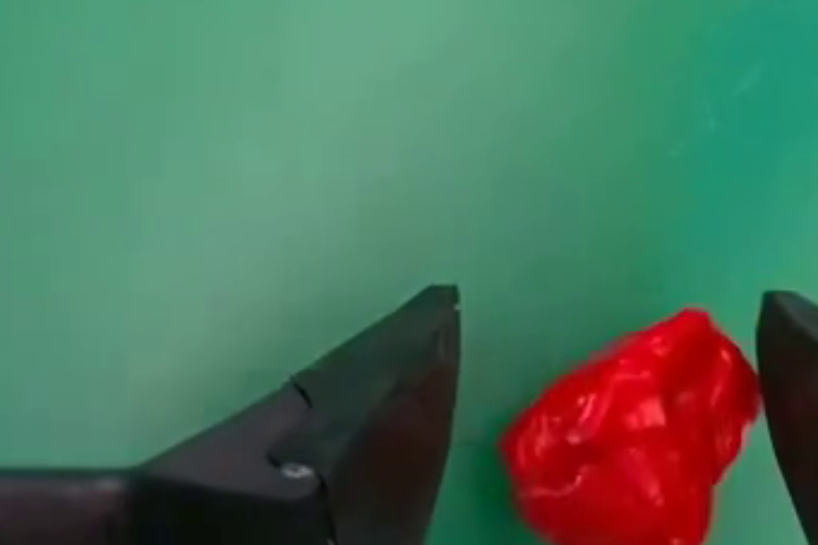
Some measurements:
**Can you see whether the teal bin at <236, 51> or the red pepper at <620, 450> is farther from the camera?**
The teal bin

**Any idea how far the teal bin at <236, 51> is from the red pepper at <620, 450>? In meters, please. No need to be exact.**
About 0.08 m

**Does the red pepper at <620, 450> measure wider than 0.05 m across?**
No

**Measure longest side of the red pepper at <620, 450>. In meters, please. No need to be exact.**
About 0.04 m

